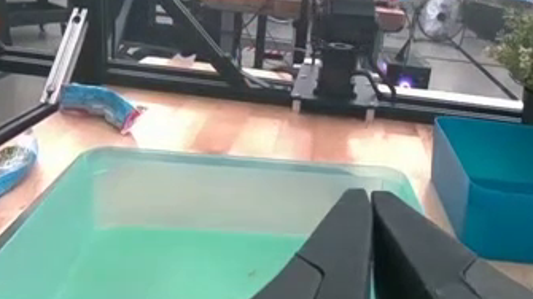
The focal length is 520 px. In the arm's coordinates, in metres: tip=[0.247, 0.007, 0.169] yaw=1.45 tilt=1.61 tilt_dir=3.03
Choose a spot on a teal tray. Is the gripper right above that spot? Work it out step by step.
Teal tray: pixel (158, 232)
Where the gripper would land: below the picture
Offset right in the picture ~ -0.131 m
Offset up in the picture ~ 0.279 m
Picture right, in the arm's axes = (cos(yaw), sin(yaw)) = (cos(1.45), sin(1.45)) = (0.121, 0.993)
Picture up, in the arm's axes = (-sin(yaw), cos(yaw)) = (-0.993, 0.121)
Move = offset right * picture right + offset up * picture up = -0.131 * (0.121, 0.993) + 0.279 * (-0.993, 0.121) = (-0.293, -0.096) m
Target = tip + move = (0.247, 0.007) + (-0.293, -0.096) = (-0.046, -0.089) m
Length of the move = sqrt((-0.293)**2 + (-0.096)**2) = 0.308 m
Lined up (within 0.02 m)? 0.308 >= 0.02, so no
